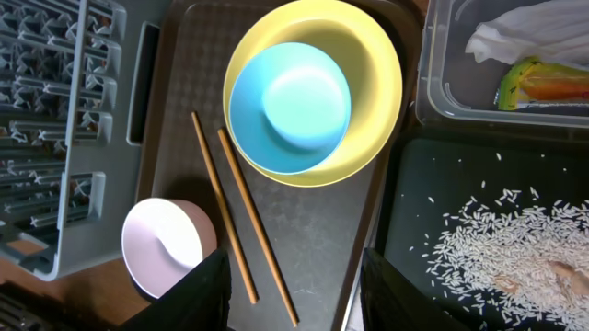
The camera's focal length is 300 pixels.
<question>For a student exercise: find the displacement, in the gripper frame, from the fingertips to the yellow plate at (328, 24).
[A] left 34 millimetres, then up 75 millimetres, then forward 257 millimetres [B] left 34 millimetres, then down 75 millimetres, then forward 257 millimetres [C] right 34 millimetres, then down 75 millimetres, then forward 257 millimetres [D] right 34 millimetres, then up 75 millimetres, then forward 257 millimetres</question>
<answer>D</answer>
<question>How far ahead of the fingertips, in the direction they point, is the dish rack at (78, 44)?
[A] 173 millimetres [B] 121 millimetres [C] 248 millimetres [D] 355 millimetres</question>
<answer>C</answer>
<question>For alignment with the dish rack, is a rightward move of the end effector required?
[A] No [B] Yes</question>
<answer>A</answer>
<question>Sideways adjustment for the white napkin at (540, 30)?
[A] left 186 millimetres [B] right 186 millimetres</question>
<answer>B</answer>
<question>Looking at this photo, what's the depth of the white napkin?
[A] 223 millimetres [B] 108 millimetres</question>
<answer>A</answer>
